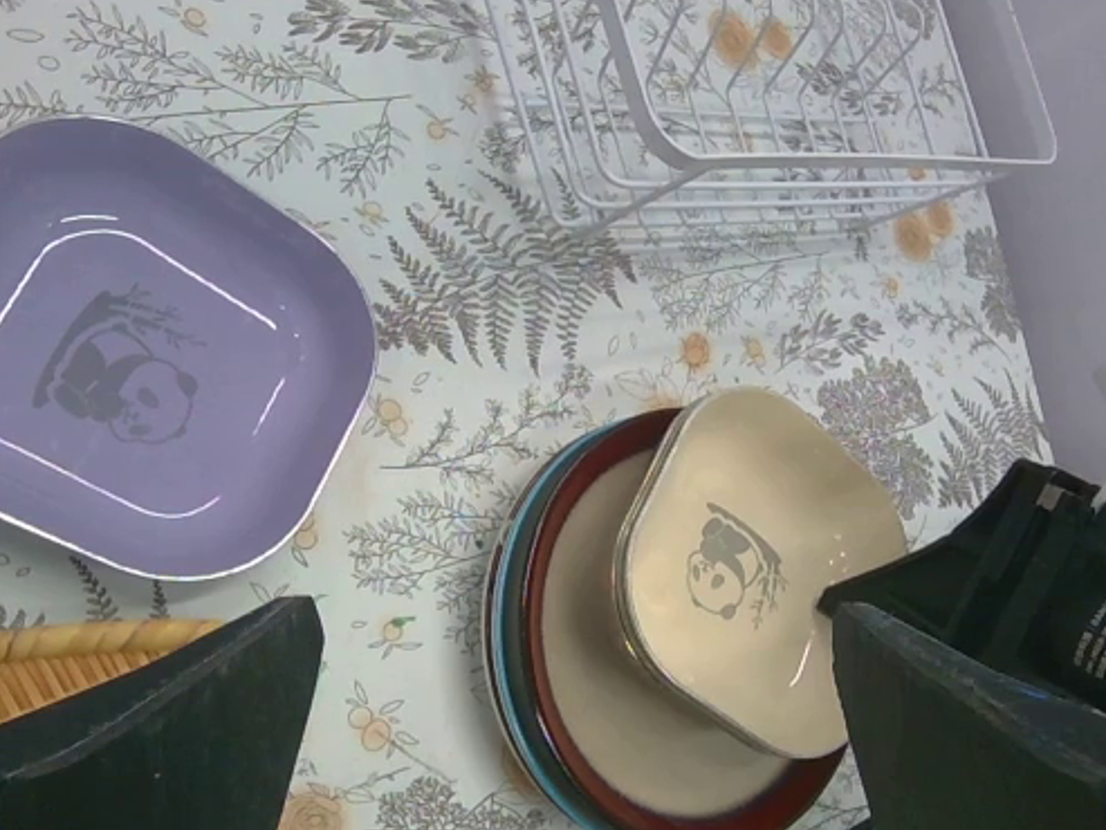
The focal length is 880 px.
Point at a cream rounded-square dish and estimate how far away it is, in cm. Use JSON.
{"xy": [757, 512], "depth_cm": 42.1}
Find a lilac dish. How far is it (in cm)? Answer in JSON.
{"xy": [128, 355], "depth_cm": 32.4}
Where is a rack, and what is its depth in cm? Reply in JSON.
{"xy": [680, 102], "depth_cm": 50.1}
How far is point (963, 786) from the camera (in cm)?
10.0
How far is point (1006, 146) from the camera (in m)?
0.688
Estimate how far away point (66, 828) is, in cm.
7.8
